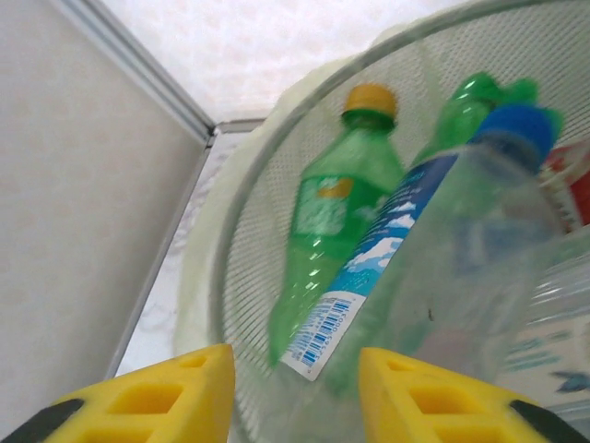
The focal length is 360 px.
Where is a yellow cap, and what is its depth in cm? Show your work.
Pixel: (370, 96)
Opposite edges: (348, 95), (396, 102)
Size in pixels = √((396 − 348)² + (102 − 95)²) = 49 px
Actual size ≈ 2.6 cm
Distance from the camera = focal length × actual size / size in pixels = 360 × 2.6 / 49 = 19.1 cm
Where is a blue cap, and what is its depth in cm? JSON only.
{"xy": [529, 122], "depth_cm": 15.1}
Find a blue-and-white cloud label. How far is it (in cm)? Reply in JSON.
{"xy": [382, 233], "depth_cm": 14.4}
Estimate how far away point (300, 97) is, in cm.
20.8
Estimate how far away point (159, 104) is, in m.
0.680
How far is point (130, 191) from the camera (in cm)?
64.0
